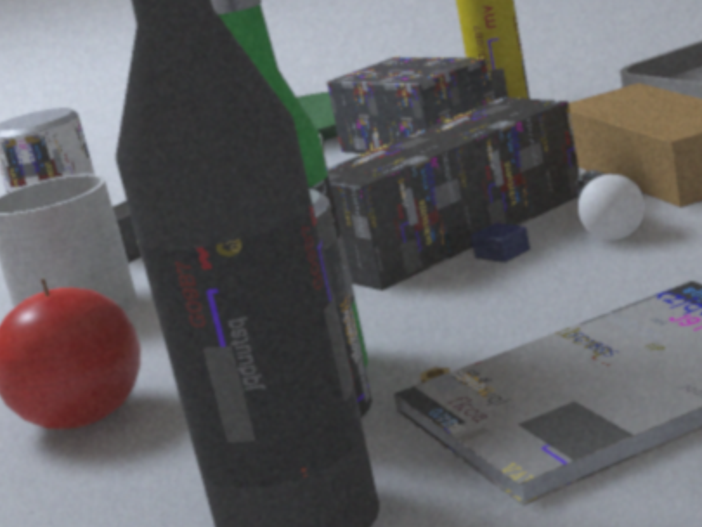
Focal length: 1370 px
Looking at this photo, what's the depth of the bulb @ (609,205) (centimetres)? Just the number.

88.1

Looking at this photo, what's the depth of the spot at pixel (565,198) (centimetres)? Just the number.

100.0

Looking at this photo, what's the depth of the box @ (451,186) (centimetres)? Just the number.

92.9

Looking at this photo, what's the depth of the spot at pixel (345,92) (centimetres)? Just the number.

124.5

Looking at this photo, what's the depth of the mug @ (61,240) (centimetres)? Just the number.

92.9

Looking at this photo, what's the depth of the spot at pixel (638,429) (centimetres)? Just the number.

62.5

